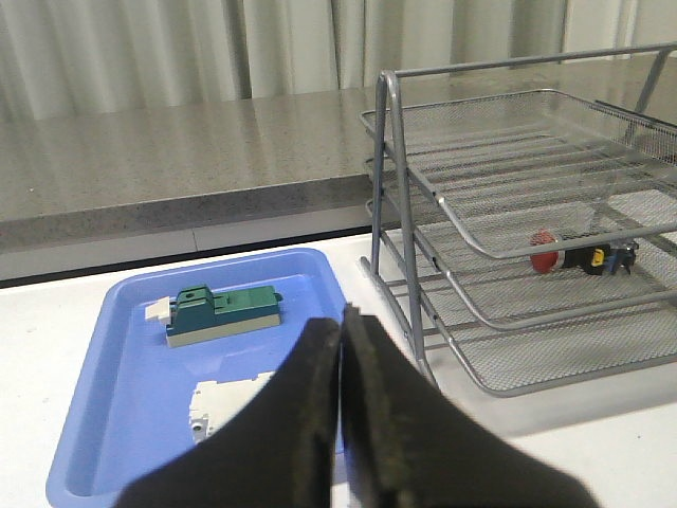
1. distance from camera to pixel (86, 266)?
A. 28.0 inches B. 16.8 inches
A.
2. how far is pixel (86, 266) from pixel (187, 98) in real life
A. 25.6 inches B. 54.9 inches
A.
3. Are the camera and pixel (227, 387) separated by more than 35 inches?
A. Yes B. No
B.
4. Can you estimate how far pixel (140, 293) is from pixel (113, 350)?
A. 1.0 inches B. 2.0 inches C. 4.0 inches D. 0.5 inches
C.
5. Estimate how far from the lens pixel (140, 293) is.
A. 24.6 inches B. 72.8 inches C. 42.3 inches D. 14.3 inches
A.
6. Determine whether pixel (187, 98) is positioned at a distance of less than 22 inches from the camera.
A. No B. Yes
A.
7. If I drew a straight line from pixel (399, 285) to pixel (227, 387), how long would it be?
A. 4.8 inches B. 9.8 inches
B.
